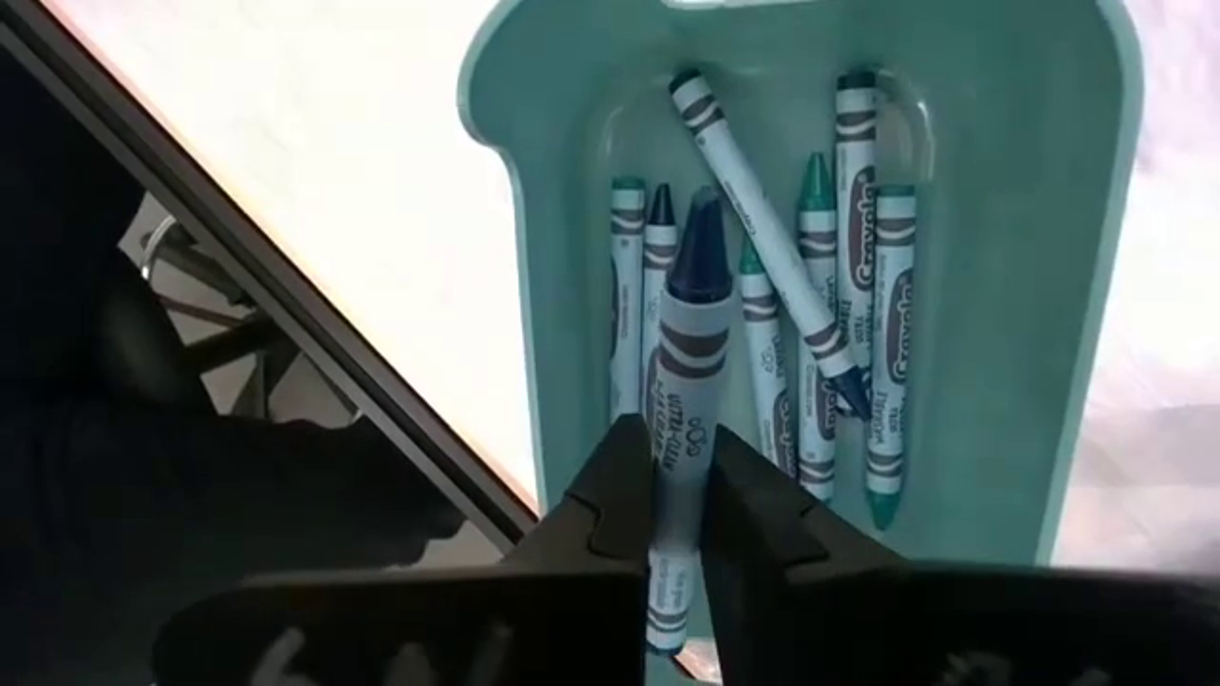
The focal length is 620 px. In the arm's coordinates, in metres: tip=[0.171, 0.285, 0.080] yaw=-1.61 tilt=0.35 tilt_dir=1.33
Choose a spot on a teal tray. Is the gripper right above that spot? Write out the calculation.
Teal tray: at (1087, 286)
Where the gripper would land: (739, 357)
Offset right in the picture: about 0.059 m
Offset up in the picture: about 0.031 m
Picture right, in the arm's axes = (cos(yaw), sin(yaw)) = (cos(-1.61), sin(-1.61)) = (-0.039, -0.999)
Picture up, in the arm's axes = (-sin(yaw), cos(yaw)) = (0.999, -0.039)
Move = offset right * picture right + offset up * picture up = 0.059 * (-0.039, -0.999) + 0.031 * (0.999, -0.039) = (0.029, -0.060) m
Target = tip + move = (0.171, 0.285) + (0.029, -0.060) = (0.200, 0.225) m
Distance to move = sqrt(0.029^2 + (-0.060)^2) = 0.067 m
Lined up (within 0.02 m)? 0.067 >= 0.02, so no
